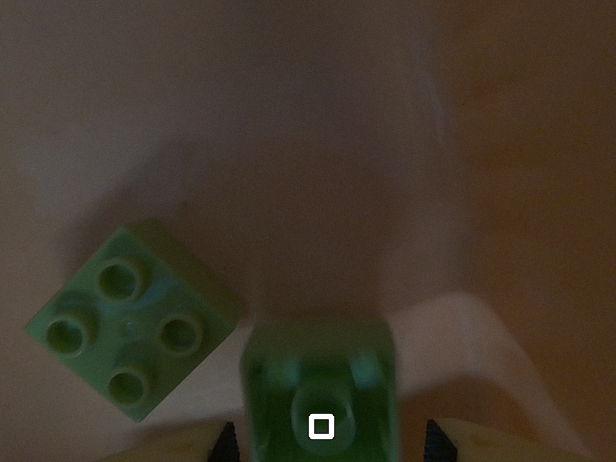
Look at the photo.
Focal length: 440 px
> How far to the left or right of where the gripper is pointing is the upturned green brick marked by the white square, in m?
0.002 meters to the left.
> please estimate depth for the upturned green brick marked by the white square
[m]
Around 0.088 meters.
